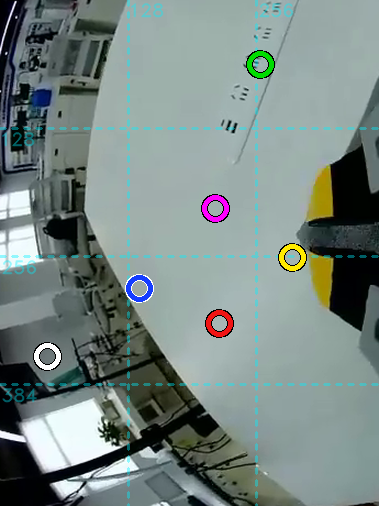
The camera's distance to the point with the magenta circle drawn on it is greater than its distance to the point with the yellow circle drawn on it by 0.071 m.
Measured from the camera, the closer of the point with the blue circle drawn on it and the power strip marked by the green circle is the power strip marked by the green circle.
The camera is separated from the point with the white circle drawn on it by 3.416 m.
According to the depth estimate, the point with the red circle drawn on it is 0.330 m from the camera.
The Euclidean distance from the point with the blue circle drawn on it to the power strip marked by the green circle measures 0.499 m.
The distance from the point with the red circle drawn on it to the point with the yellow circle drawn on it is 0.162 m.
